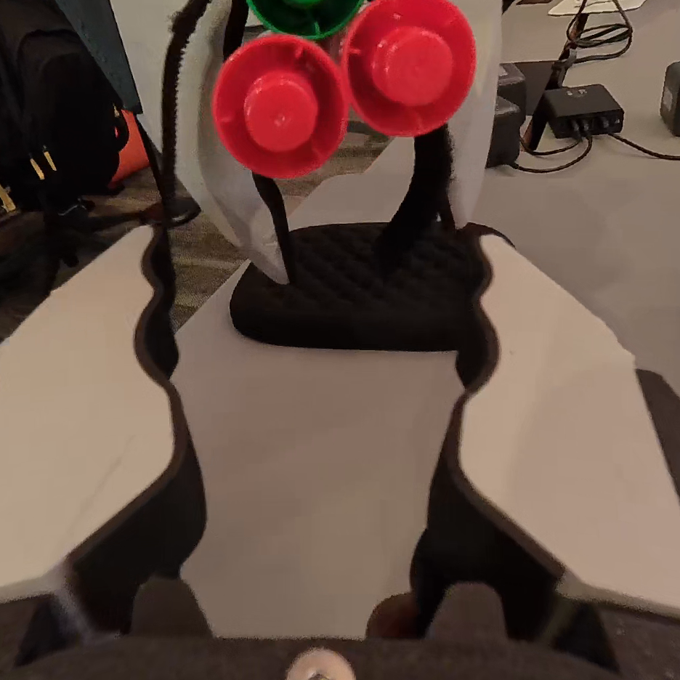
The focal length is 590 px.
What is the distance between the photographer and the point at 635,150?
60.2 cm

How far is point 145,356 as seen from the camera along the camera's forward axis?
88mm

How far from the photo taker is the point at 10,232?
7.798ft

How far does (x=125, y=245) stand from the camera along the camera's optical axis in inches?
4.45

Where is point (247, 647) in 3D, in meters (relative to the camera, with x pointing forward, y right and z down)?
(0.054, -0.009, 0.027)

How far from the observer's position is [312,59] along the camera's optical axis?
75 mm

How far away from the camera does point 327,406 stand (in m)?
0.313

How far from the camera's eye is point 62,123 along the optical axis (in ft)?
4.479

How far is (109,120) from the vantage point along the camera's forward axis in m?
1.499

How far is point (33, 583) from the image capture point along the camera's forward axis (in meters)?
0.061
